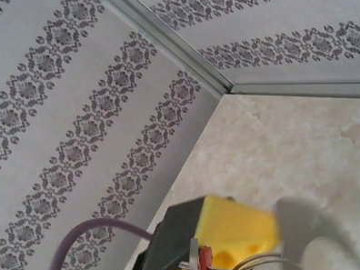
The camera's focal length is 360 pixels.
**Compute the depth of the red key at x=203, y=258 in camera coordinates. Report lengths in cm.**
8.4 centimeters

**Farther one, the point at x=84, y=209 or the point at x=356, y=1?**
the point at x=84, y=209

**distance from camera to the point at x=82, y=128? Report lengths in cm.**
72.5 centimeters

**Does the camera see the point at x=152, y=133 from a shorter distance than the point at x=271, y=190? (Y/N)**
N

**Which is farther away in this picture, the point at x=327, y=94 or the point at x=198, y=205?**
the point at x=327, y=94

